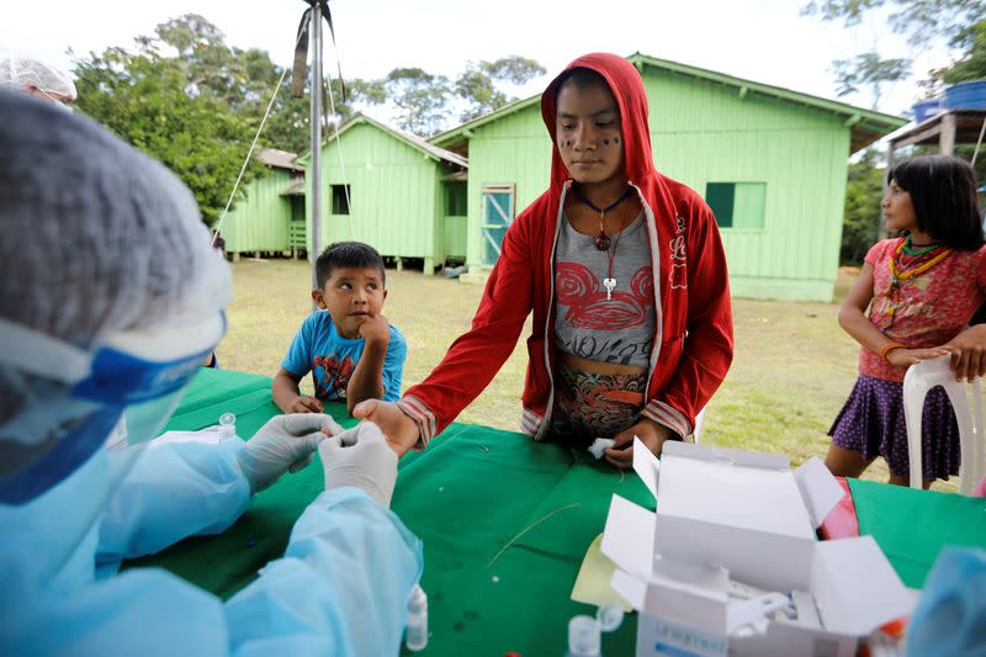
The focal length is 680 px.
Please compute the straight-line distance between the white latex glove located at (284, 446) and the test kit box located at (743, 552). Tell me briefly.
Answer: About 22.5 inches apart.
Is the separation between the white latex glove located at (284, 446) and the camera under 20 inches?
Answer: No
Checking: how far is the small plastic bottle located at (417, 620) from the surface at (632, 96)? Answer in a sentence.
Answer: The distance is about 32.7 inches.
